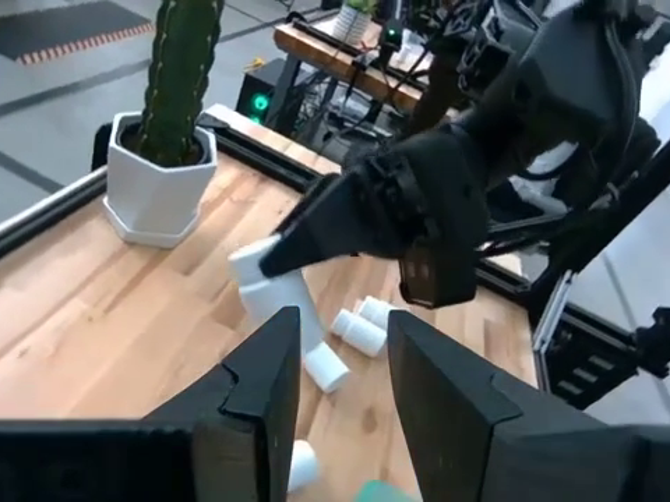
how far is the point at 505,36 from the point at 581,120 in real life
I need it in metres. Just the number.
0.108
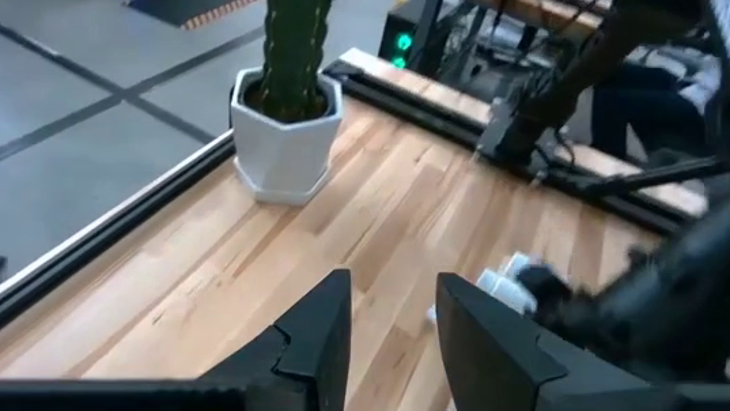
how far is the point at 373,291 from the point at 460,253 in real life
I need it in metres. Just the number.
0.146
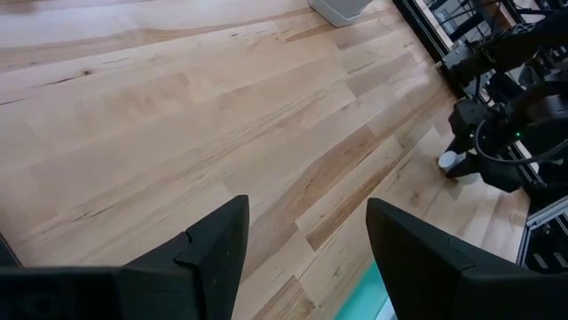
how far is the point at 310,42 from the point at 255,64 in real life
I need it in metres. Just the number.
0.137
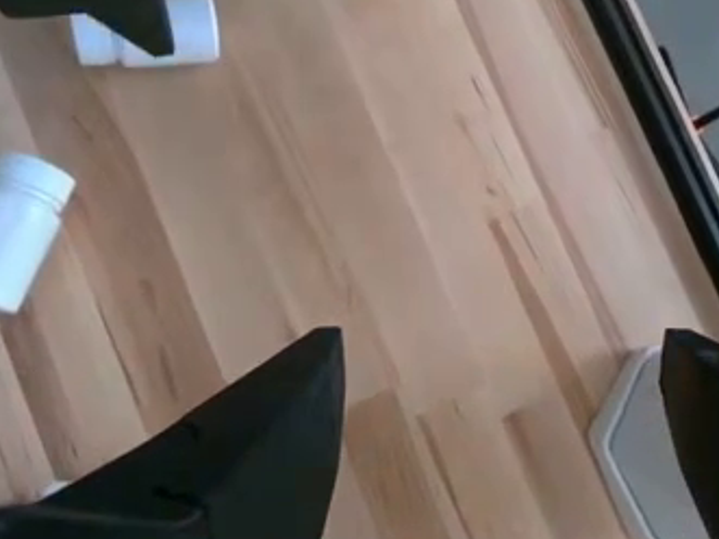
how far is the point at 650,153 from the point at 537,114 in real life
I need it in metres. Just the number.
0.089
